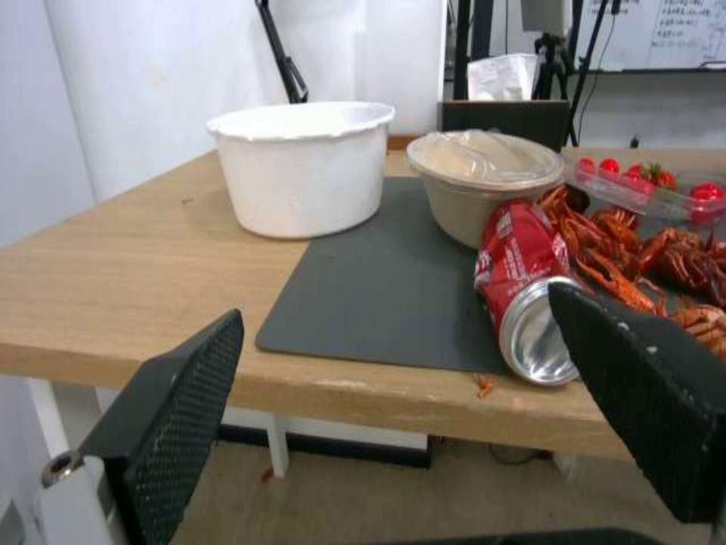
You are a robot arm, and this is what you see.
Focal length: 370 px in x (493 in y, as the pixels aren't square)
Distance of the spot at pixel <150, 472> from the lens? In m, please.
Approximately 0.072 meters.
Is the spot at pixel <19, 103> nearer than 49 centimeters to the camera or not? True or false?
False
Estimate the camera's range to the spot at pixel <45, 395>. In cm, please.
Approximately 32.4 centimeters.
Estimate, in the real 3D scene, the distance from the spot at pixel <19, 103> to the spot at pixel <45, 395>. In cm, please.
Just about 67.9 centimeters.
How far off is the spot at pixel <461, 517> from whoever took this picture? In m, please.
It's roughly 1.016 meters from the lens.
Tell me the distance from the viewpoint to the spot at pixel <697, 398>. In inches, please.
Close to 2.7 inches.
